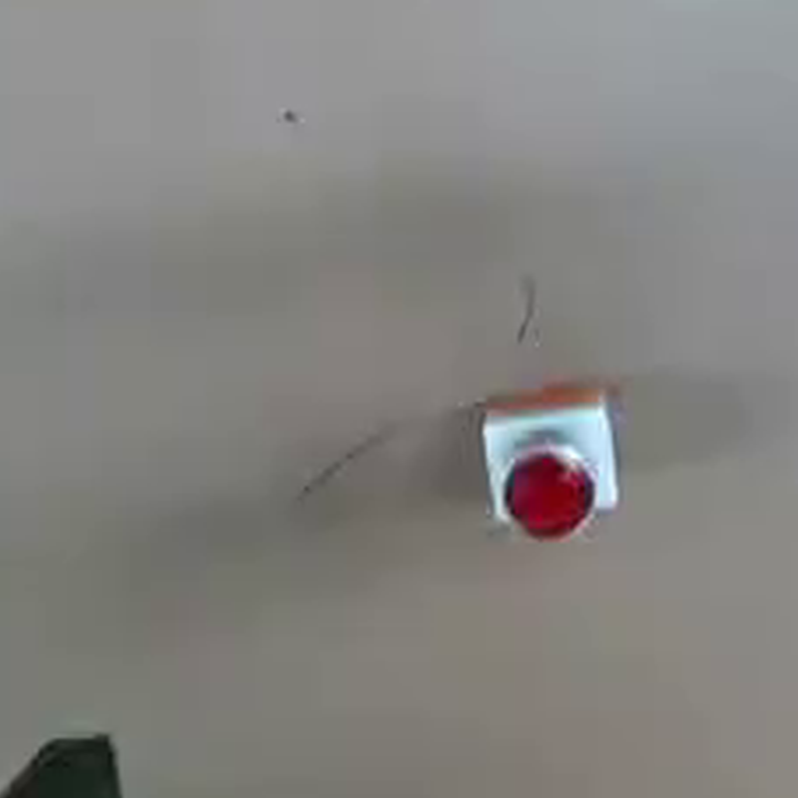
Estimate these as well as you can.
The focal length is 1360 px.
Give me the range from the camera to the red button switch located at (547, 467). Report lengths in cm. Approximately 37.4 cm
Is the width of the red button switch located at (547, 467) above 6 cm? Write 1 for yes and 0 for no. 0
